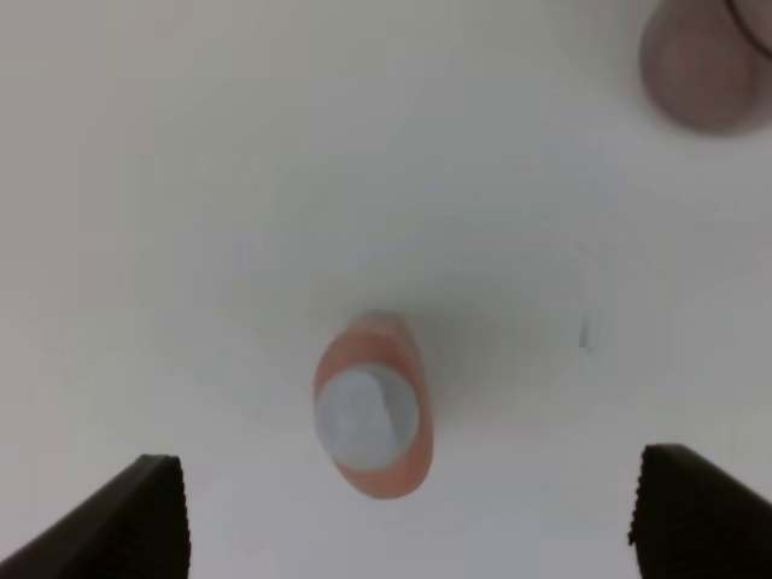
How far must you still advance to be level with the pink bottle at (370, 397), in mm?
63 mm or so.
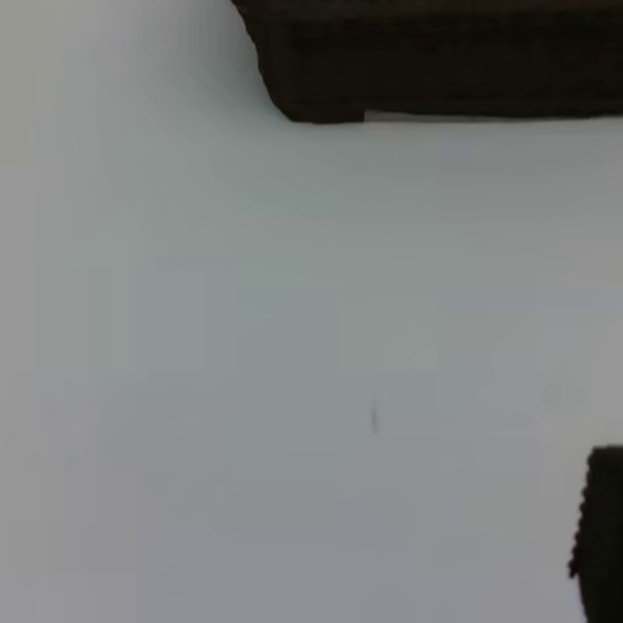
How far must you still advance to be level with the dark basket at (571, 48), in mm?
391 mm or so.
